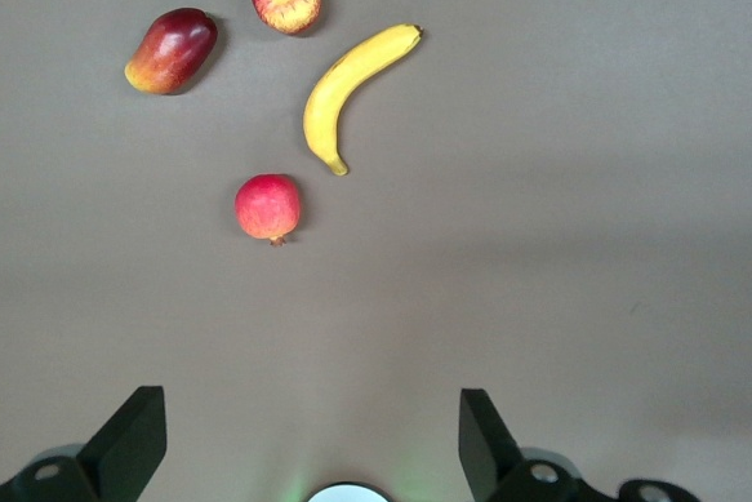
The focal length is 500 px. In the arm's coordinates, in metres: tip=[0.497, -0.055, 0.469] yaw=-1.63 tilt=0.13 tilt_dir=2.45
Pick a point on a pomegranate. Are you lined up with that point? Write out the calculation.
Pomegranate: pixel (266, 203)
Where the gripper would land: (363, 201)
Offset right in the image ≈ -0.110 m
Offset up in the image ≈ 0.009 m
Image right, in the arm's axes = (cos(yaw), sin(yaw)) = (cos(-1.63), sin(-1.63)) = (-0.059, -0.998)
Image up, in the arm's axes = (-sin(yaw), cos(yaw)) = (0.998, -0.059)
Move = offset right × image right + offset up × image up = -0.110 × (-0.059, -0.998) + 0.009 × (0.998, -0.059) = (0.015, 0.109) m
New position = tip + move = (0.497, -0.055) + (0.015, 0.109) = (0.512, 0.054) m
Distance to move = √(0.015² + 0.109²) = 0.110 m
Lined up (within 0.02 m)? 0.110 ≥ 0.02, so no
